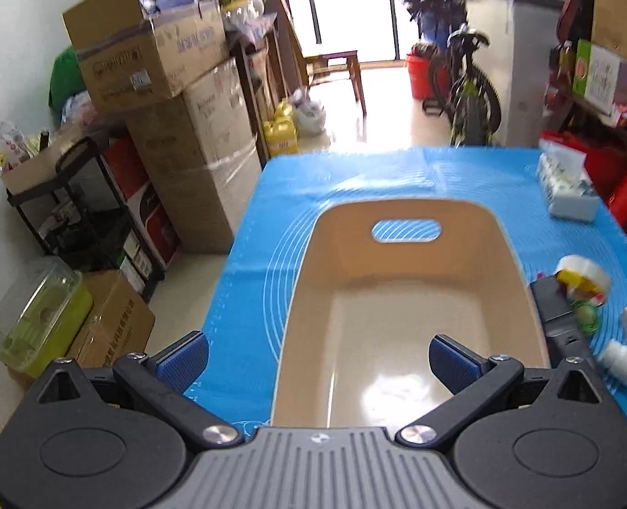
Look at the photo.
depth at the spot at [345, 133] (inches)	71.5
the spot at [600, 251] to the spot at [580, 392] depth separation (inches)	12.7
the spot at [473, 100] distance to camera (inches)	30.0
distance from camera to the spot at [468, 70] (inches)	35.4
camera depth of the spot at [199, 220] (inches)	44.7
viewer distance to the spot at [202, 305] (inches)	41.8
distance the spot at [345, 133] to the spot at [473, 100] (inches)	43.9
